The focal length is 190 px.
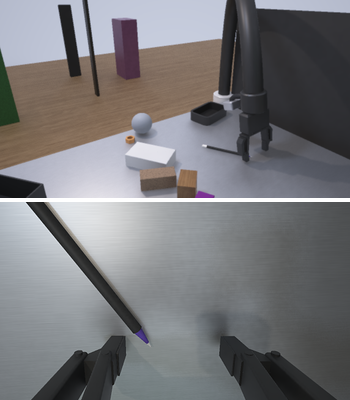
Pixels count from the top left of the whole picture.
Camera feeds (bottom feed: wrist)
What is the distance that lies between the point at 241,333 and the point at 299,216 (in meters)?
0.08

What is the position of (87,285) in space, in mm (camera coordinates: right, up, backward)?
(-57, 10, -114)

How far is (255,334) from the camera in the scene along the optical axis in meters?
0.15

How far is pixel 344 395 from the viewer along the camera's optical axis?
7.38 inches

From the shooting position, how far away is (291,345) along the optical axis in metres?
0.16

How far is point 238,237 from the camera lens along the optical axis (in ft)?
0.39

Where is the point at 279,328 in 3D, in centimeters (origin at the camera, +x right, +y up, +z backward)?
(7.7, -2.0, -14.9)

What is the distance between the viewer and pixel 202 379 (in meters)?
0.16

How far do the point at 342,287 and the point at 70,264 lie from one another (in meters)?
0.19

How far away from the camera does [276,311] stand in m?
0.14

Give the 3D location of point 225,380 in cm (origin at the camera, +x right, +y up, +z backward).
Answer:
(4.0, -6.5, -16.1)

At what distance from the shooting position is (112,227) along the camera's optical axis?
0.10 metres

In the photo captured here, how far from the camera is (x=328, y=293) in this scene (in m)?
0.14

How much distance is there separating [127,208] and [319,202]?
0.376 feet

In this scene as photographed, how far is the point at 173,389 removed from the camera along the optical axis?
15.7 cm
